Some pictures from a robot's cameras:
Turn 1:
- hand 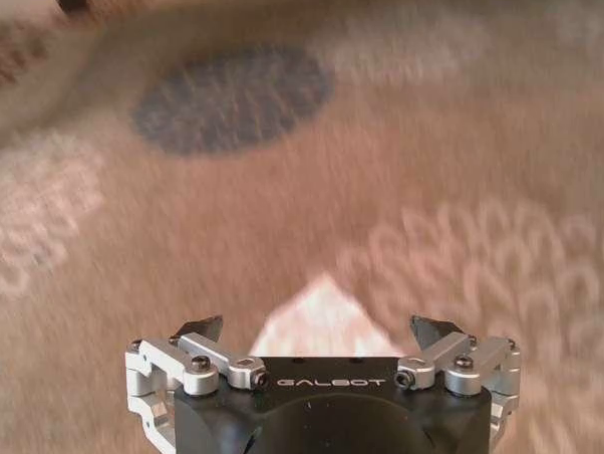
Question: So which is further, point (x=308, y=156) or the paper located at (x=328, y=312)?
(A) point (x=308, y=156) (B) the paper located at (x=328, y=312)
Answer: A

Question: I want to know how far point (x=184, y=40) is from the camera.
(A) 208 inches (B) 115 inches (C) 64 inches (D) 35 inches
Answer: D

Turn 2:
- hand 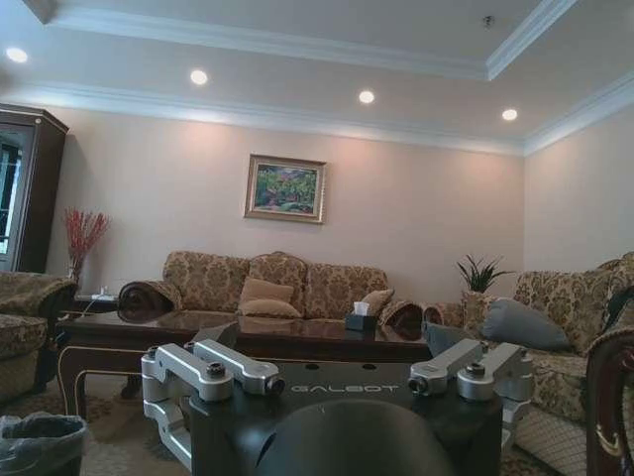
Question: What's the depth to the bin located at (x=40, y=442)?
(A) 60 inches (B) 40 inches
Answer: B

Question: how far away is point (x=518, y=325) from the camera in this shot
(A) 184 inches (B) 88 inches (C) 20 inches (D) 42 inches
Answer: B

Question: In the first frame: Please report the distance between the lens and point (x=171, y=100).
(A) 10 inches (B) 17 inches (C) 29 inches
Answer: C

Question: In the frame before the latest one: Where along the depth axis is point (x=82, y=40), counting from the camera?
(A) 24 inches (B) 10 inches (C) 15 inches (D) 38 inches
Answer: D

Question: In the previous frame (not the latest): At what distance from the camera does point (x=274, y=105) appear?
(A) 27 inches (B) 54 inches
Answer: A

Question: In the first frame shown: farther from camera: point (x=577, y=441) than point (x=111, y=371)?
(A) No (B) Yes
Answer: A

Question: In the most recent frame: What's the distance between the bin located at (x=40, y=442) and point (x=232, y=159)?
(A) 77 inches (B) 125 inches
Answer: B

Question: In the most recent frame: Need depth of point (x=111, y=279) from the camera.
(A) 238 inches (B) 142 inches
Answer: B

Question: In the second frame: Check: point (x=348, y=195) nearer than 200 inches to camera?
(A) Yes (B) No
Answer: A

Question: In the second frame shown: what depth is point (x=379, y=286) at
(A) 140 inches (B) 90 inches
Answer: A

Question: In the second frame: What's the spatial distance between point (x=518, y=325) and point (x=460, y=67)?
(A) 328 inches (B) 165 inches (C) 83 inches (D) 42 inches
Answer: C

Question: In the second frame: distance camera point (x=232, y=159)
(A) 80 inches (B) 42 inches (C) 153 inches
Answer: C

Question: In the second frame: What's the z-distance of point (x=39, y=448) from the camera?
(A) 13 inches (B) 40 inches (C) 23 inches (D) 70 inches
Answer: B

